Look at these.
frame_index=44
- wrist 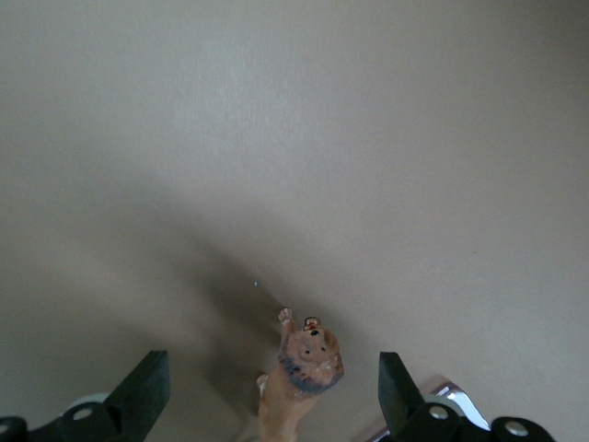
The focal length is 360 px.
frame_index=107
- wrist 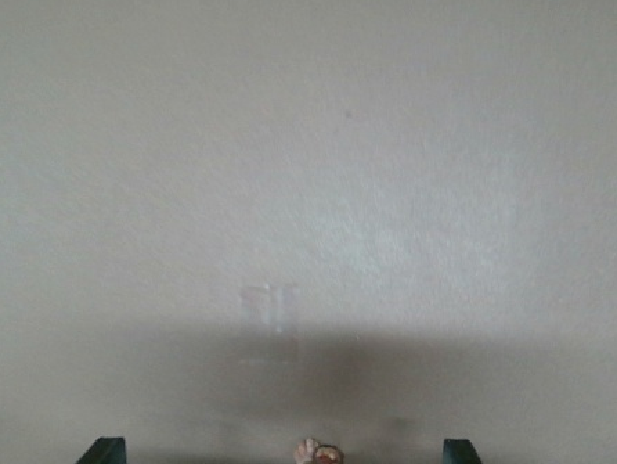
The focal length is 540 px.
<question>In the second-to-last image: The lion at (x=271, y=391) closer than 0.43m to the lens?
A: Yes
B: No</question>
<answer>A</answer>
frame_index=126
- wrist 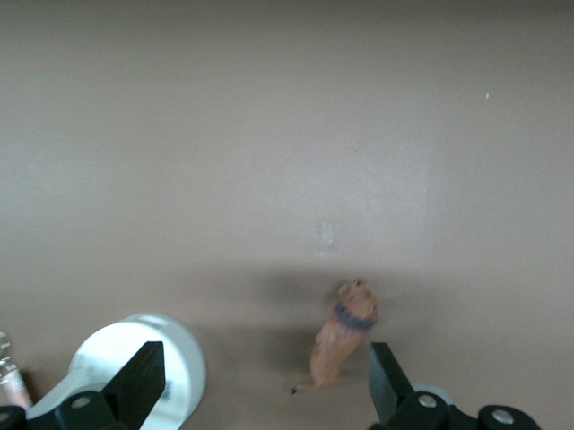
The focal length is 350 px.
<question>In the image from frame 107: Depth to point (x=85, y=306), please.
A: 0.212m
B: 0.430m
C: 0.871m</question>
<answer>A</answer>
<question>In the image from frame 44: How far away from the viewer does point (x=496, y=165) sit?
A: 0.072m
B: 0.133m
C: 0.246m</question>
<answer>C</answer>
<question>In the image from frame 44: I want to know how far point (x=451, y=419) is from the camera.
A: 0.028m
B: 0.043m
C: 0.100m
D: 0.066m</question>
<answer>C</answer>
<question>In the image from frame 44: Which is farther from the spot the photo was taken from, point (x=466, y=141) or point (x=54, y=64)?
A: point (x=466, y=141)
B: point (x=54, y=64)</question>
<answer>A</answer>
